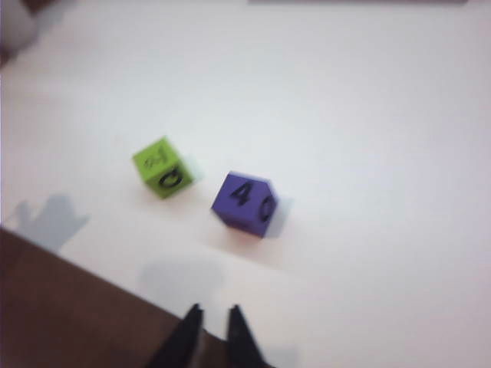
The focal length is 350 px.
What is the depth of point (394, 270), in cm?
33.9
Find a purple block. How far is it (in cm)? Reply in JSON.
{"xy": [244, 203], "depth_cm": 36.1}
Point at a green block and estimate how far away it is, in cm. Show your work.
Pixel: (161, 168)
Opposite edges: (148, 146), (175, 191)
Span in pixels = √((175 - 148)² + (191 - 146)²) = 52 px
Real span ≈ 6.7 cm
Distance = focal length × real span / span in pixels = 350 × 6.7 / 52 = 45.1 cm
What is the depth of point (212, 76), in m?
0.571
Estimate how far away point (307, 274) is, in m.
0.360
